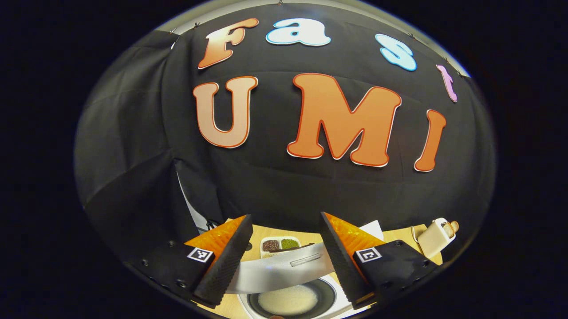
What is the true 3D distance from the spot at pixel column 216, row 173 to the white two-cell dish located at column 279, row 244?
It's about 475 millimeters.
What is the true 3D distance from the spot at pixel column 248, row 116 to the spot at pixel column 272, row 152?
It's about 170 millimeters.
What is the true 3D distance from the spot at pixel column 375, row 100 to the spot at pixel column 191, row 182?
It's about 990 millimeters.
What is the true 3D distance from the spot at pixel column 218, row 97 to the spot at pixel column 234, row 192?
It's about 500 millimeters.
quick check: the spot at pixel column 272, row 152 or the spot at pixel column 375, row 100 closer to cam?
It's the spot at pixel column 375, row 100.
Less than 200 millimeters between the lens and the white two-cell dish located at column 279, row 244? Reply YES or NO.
NO
